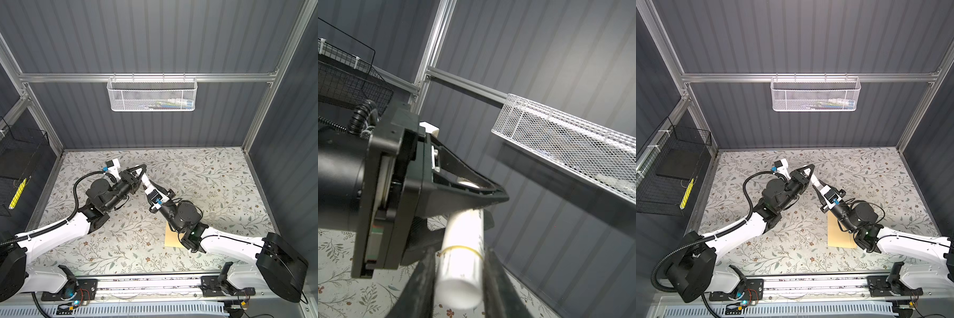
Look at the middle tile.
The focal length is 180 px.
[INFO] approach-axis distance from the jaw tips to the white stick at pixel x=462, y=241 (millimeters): 6
